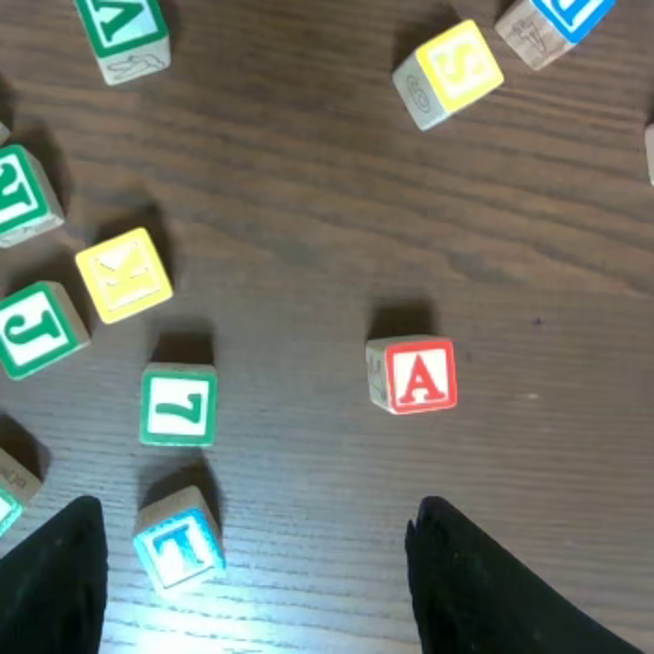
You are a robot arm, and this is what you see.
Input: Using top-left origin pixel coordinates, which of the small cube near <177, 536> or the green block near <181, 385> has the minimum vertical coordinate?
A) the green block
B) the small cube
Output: A) the green block
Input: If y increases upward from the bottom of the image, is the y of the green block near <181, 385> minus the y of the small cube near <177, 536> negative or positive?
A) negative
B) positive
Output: B) positive
